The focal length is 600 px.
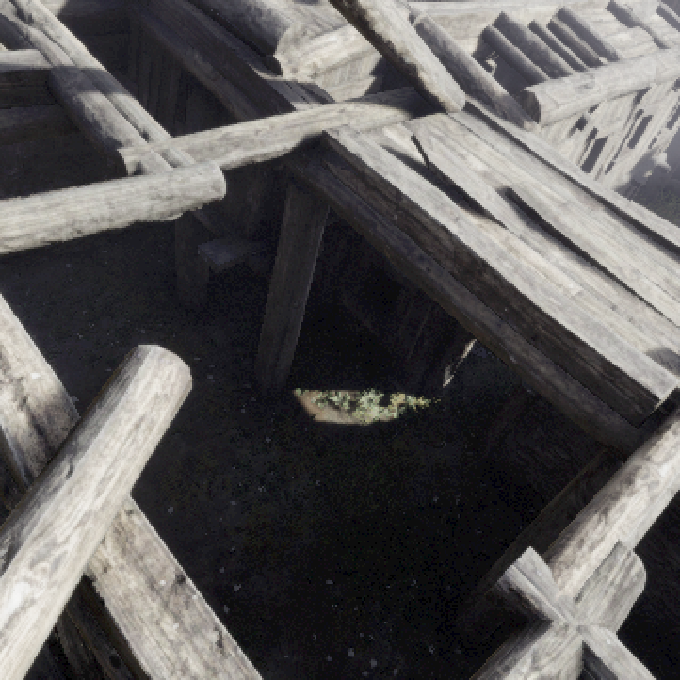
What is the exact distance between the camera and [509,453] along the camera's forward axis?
34.0 feet

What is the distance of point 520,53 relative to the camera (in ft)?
30.5

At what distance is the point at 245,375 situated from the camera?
1108cm

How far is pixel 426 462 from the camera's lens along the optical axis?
34.8ft

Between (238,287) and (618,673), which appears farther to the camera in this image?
(238,287)

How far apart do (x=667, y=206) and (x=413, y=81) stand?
15162 millimetres

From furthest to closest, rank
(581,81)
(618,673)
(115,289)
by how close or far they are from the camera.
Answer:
(115,289), (581,81), (618,673)

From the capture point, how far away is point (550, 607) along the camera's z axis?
348cm

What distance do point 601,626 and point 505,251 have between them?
3370 mm

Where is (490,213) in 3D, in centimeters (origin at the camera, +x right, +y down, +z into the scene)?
(160, -134, 623)

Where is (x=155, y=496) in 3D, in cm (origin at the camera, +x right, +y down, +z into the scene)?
(-273, 232, 929)

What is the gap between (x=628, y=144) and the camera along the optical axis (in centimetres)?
1244

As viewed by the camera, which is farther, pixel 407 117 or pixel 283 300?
pixel 283 300

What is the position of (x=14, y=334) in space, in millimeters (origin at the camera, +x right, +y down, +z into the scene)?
(-2076, -44, 3997)

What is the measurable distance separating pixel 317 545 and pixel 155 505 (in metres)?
2.48

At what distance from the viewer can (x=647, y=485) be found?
417cm

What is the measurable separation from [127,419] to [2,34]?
220 inches

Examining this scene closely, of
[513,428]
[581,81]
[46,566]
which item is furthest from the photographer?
[513,428]

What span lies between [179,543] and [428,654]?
386cm

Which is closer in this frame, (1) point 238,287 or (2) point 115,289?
(2) point 115,289

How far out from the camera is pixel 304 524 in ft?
30.4

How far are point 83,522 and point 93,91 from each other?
15.2ft

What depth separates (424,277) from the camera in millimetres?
6143
